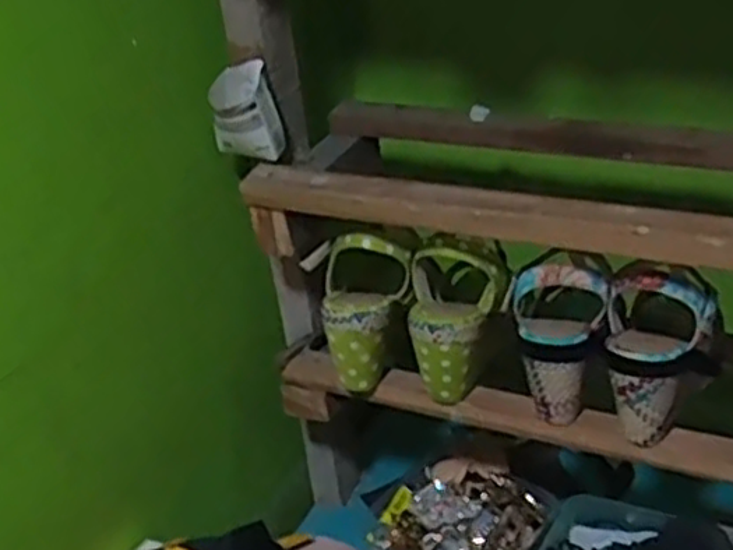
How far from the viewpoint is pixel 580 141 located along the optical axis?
0.762 m

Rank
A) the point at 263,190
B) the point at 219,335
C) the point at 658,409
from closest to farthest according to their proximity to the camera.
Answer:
the point at 658,409
the point at 263,190
the point at 219,335

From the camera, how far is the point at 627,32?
0.957 metres

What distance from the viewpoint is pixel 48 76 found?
65.7 cm

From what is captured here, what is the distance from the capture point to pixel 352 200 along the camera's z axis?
0.725 metres

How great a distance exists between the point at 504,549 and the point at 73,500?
1.340ft

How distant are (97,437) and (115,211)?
0.629ft

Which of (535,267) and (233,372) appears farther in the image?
(233,372)

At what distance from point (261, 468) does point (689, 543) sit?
446 mm

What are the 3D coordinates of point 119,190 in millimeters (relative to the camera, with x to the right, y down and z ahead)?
(-200, -69, 743)

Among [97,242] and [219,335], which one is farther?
[219,335]

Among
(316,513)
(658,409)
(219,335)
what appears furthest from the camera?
(316,513)

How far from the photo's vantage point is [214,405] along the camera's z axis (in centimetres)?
91.2

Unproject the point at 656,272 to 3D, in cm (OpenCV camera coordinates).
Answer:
(21.7, -0.2, 66.6)

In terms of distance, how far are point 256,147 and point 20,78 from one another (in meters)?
0.209

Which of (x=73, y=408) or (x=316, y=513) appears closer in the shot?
(x=73, y=408)

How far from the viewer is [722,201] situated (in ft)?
2.799

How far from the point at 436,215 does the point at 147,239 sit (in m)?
0.262

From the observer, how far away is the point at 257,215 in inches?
30.89

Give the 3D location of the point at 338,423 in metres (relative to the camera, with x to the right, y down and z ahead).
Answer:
(-0.035, 0.186, 1.134)

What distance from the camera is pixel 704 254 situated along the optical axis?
606 mm

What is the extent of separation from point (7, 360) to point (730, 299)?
595 millimetres

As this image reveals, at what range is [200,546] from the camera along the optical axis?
66.9 cm
